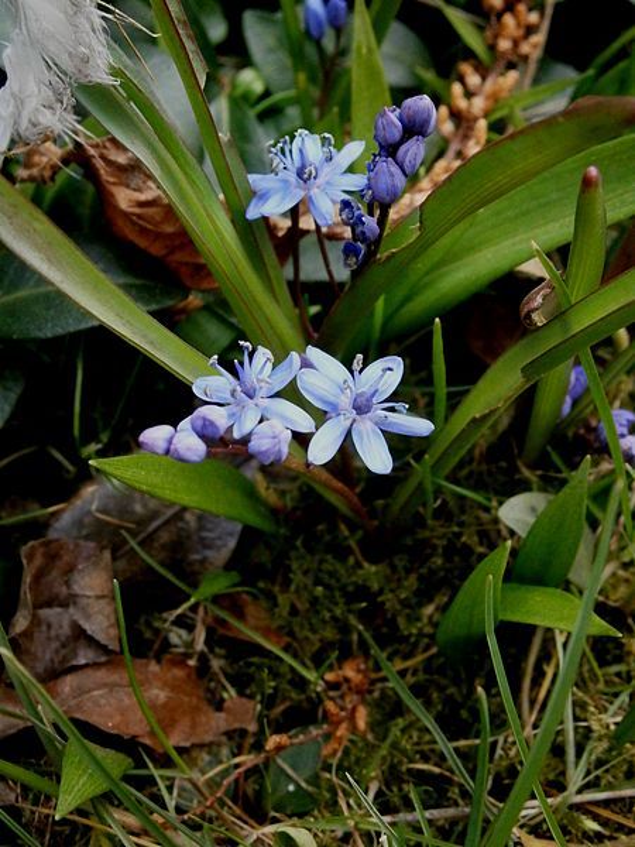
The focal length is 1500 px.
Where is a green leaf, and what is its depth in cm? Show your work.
Pixel: (192, 486)
Edges: (95, 459), (268, 510)
Apparent span = √((268 − 95)² + (510 − 459)²) = 180 px
True span ≈ 3.3 cm
Depth = focal length × true span ÷ apparent span = 1500 × 3.3 ÷ 180 = 27.5 cm
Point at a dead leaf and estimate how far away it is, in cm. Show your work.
Pixel: (143, 211)
Edges: (89, 141), (203, 288)
Apparent span = √((203 − 89)² + (288 − 141)²) = 186 px
True span ≈ 3.9 cm
Depth = focal length × true span ÷ apparent span = 1500 × 3.9 ÷ 186 = 31.5 cm
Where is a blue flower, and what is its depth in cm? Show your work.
Pixel: (357, 407)
Edges: (306, 356), (391, 458)
Apparent span = √((391 − 306)² + (458 − 356)²) = 133 px
True span ≈ 2.3 cm
Depth = focal length × true span ÷ apparent span = 1500 × 2.3 ÷ 133 = 25.9 cm
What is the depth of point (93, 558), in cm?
31.0
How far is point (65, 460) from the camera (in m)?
0.328
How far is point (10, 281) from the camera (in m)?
0.317
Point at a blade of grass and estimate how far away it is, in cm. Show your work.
Pixel: (514, 713)
Edges: (488, 580), (556, 843)
Apparent span = √((556 − 488)² + (843 − 580)²) = 272 px
True span ≈ 4.4 cm
Depth = focal length × true span ÷ apparent span = 1500 × 4.4 ÷ 272 = 24.3 cm
